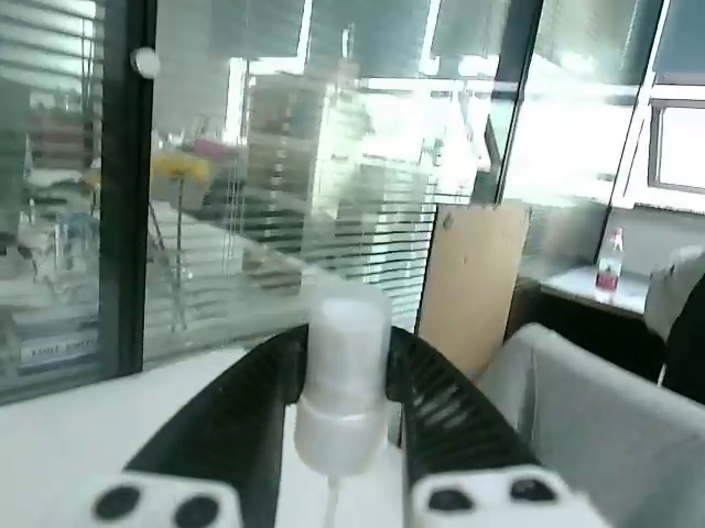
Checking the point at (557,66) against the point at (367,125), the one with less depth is the point at (367,125).
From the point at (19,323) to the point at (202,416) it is 25 in.
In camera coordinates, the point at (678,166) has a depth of 77 in.
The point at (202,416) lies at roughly 4 in from the camera.
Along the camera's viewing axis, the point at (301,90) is 31 in out.
